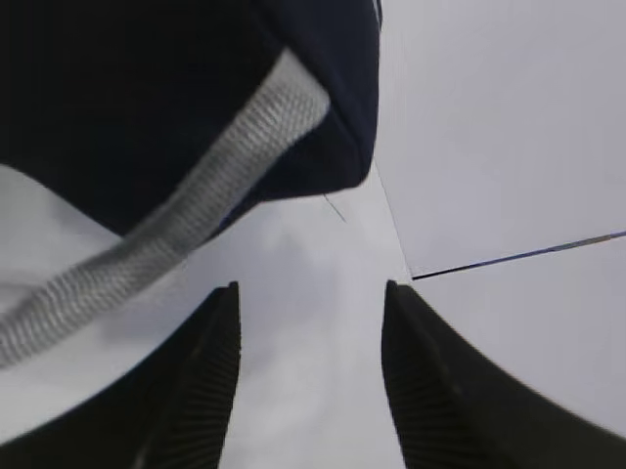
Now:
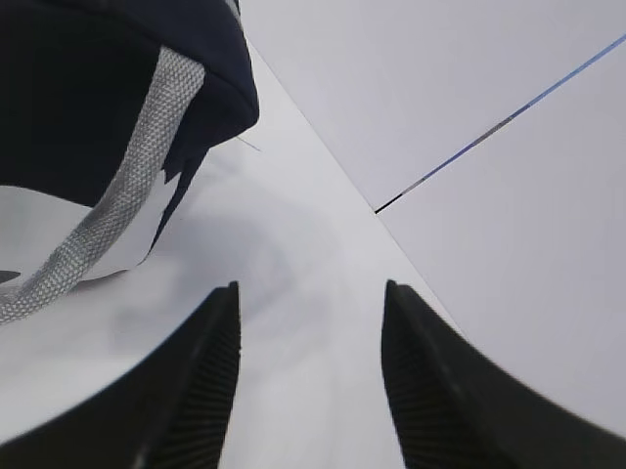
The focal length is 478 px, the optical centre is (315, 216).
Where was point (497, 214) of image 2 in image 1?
[553, 338]
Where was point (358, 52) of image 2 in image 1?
[455, 107]
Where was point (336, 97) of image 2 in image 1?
[413, 146]
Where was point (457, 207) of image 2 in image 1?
[508, 313]
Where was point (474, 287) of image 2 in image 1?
hidden
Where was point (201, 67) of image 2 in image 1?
[326, 99]
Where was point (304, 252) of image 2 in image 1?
[326, 308]
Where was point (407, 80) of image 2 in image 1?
[501, 156]
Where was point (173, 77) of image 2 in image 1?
[286, 99]
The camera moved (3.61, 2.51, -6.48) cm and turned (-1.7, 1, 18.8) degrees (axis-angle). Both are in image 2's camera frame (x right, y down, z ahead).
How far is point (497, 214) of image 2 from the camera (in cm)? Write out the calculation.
Same point in image 1: (553, 338)
Lens distortion: small
Corrected for the turn = (553, 338) rotated by (1.7, -1, -18.8) degrees = (566, 242)
Shift in x = 566 - 497 = 69 px
Pixels from centre = 566 - 315 = 251 px
Depth = (focal length * move right - pixels from centre * move ahead) / shift = (478 * 3.61 - 251 * (-6.48)) / 69 = (1725.58 - (-1626.48)) / 69 = 3352.06 / 69 = 48.6 cm
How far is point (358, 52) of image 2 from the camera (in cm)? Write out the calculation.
Same point in image 1: (455, 107)
Lens distortion: small
Corrected for the turn = (455, 107) rotated by (1.7, -1, -18.8) degrees = (402, 54)
Shift in x = 402 - 358 = 44 px
Pixels from centre = 402 - 315 = 87 px
Depth = (focal length * move right - pixels from centre * move ahead) / shift = (478 * 3.61 - 87 * (-6.48)) / 44 = (1725.58 - (-563.76)) / 44 = 2289.34 / 44 = 52.0 cm
